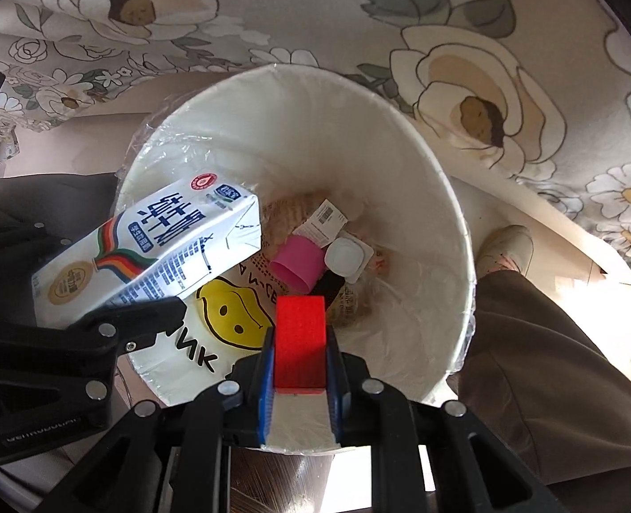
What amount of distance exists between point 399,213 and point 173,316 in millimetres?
174

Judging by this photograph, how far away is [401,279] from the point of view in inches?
9.62

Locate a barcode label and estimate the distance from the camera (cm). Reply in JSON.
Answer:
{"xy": [323, 219], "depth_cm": 35.3}

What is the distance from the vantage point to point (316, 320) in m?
0.108

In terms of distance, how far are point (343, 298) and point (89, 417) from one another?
362 mm

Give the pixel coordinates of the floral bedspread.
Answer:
[479, 68]

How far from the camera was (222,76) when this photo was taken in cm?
15.7

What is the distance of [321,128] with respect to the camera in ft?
0.639

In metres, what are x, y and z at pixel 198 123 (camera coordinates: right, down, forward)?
(-0.082, -0.097, 0.166)

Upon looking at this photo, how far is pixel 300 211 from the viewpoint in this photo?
1.296ft

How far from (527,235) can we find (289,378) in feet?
1.370

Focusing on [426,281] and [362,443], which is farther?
[426,281]

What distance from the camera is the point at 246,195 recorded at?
4.76 inches

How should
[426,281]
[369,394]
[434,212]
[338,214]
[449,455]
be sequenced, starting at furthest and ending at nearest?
[338,214] > [426,281] > [434,212] > [369,394] > [449,455]

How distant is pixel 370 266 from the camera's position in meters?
0.379

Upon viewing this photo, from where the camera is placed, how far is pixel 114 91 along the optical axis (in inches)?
6.59

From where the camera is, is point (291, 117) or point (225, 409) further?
point (291, 117)

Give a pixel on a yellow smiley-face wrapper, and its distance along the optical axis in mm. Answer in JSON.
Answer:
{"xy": [235, 313], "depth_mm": 281}

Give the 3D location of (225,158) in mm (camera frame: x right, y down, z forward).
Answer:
(-76, -84, 213)

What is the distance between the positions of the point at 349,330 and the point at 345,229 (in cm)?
13.4

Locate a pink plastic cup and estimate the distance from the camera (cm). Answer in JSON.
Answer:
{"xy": [297, 263], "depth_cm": 35.1}

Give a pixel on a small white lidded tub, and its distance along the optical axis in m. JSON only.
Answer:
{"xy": [346, 255], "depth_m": 0.344}

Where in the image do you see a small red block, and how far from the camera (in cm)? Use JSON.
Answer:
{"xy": [299, 334], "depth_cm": 10.5}
